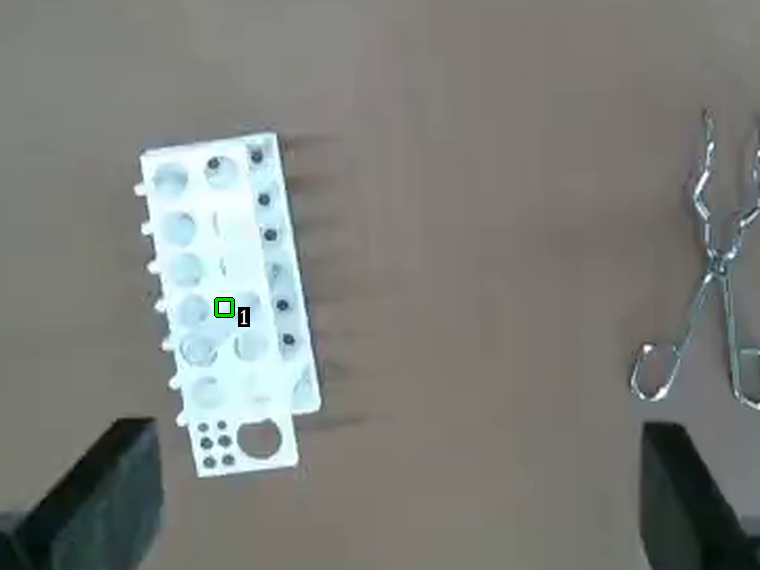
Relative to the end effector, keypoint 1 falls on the left.
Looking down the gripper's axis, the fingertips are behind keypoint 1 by 377 millimetres.
